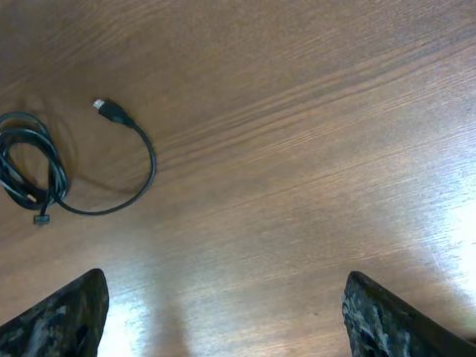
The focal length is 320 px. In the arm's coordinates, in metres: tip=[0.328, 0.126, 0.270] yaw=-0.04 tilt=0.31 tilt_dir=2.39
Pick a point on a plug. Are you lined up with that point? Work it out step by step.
Plug: pixel (108, 107)
Going straight down, the gripper lands at: (284, 153)
Gap right in the picture: about -0.209 m
Gap up in the picture: about 0.049 m
Picture right, in the arm's axes = (cos(yaw), sin(yaw)) = (cos(-0.04), sin(-0.04)) = (0.999, -0.040)
Picture up, in the arm's axes = (-sin(yaw), cos(yaw)) = (0.040, 0.999)
Move = gap right * picture right + gap up * picture up = -0.209 * (0.999, -0.040) + 0.049 * (0.040, 0.999) = (-0.207, 0.057) m
Target = tip + move = (0.328, 0.126) + (-0.207, 0.057) = (0.121, 0.183) m
Length of the move = sqrt((-0.207)^2 + 0.057^2) = 0.215 m
Lined up (within 0.02 m)? 0.215 >= 0.02, so no
